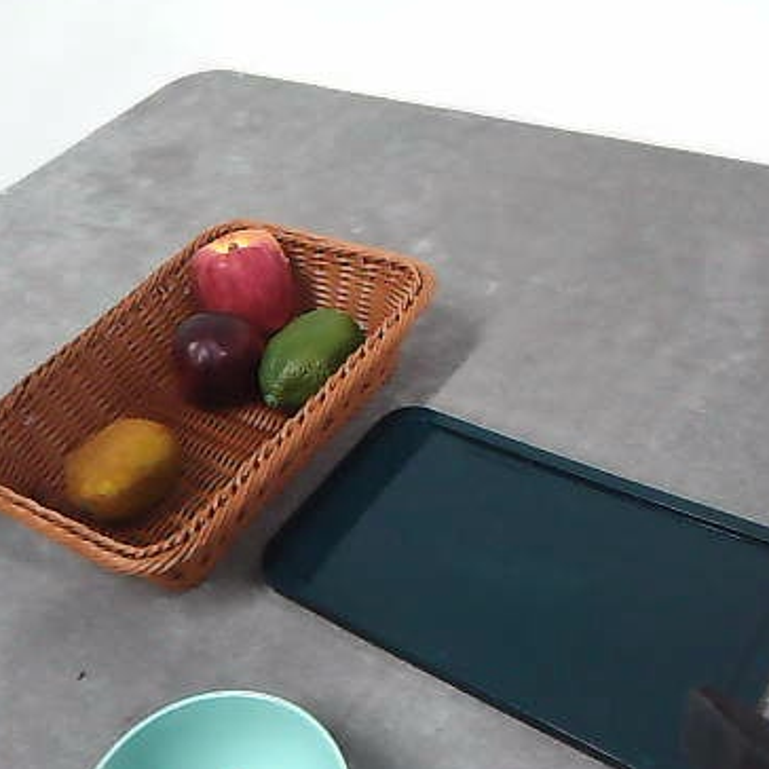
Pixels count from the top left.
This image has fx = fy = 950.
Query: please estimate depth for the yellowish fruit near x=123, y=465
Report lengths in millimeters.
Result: 554 millimeters
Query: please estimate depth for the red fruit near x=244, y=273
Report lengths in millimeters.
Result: 636 millimeters
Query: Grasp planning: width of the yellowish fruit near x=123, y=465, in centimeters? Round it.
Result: 7 centimeters
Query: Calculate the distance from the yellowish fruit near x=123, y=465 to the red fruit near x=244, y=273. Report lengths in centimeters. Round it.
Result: 17 centimeters
